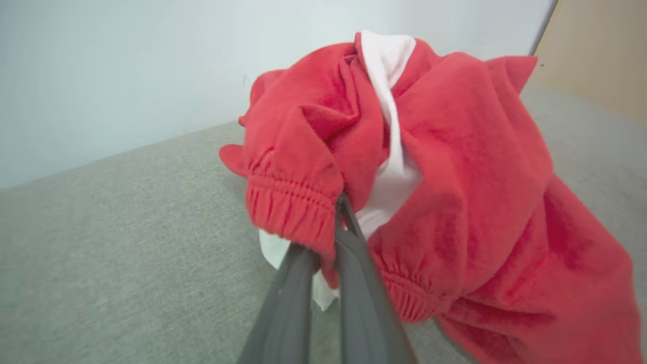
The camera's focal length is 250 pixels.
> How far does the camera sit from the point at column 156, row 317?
about 12.7 cm
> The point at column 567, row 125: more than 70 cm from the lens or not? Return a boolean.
false
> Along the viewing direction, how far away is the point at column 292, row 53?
about 46.7 cm
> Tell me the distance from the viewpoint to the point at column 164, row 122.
about 41.0 cm
